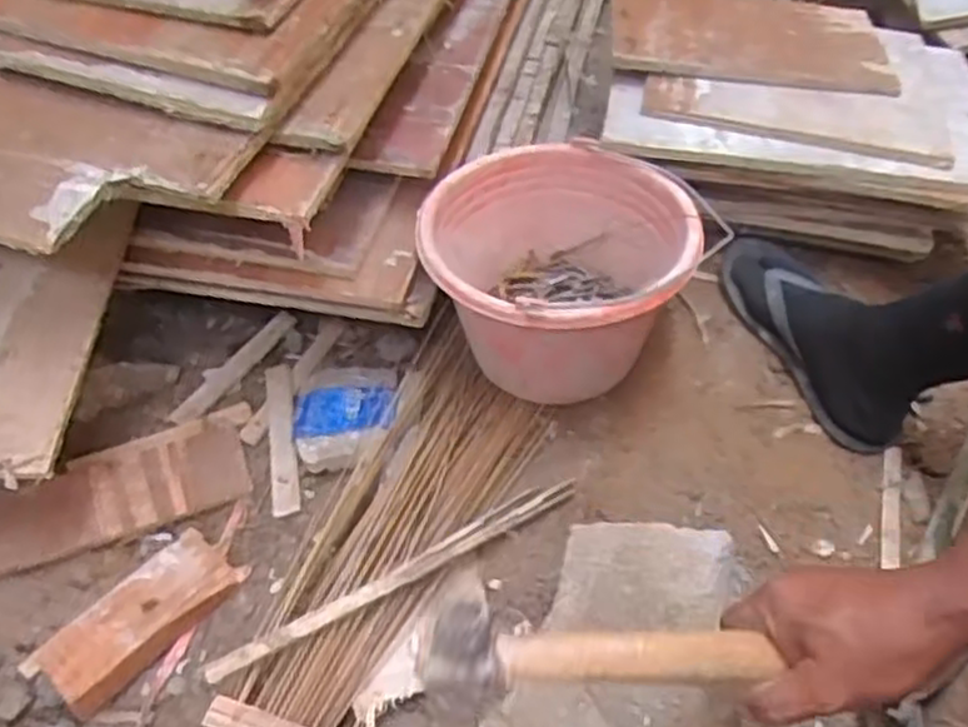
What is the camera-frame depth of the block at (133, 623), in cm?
68.9
